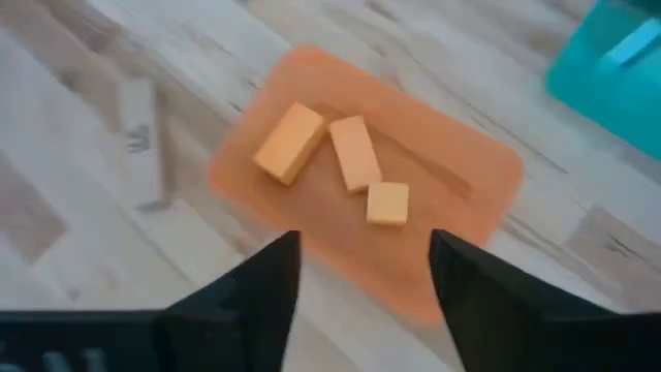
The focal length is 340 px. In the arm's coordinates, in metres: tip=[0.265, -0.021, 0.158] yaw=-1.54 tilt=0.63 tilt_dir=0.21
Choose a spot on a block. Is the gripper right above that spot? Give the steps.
Block: at (352, 143)
Where the gripper would land: (374, 264)
Offset right in the image ≈ -0.015 m
Offset up in the image ≈ 0.099 m
Image right, in the arm's axes = (cos(yaw), sin(yaw)) = (cos(-1.54), sin(-1.54)) = (0.031, -1.000)
Image up, in the arm's axes = (-sin(yaw), cos(yaw)) = (1.000, 0.031)
Move = offset right × image right + offset up × image up = -0.015 × (0.031, -1.000) + 0.099 × (1.000, 0.031) = (0.099, 0.018) m
Goal = tip + move = (0.265, -0.021) + (0.099, 0.018) = (0.364, -0.003) m
Distance to move = √(0.099² + 0.018²) = 0.101 m
Lined up (within 0.02 m)? 0.101 ≥ 0.02, so no
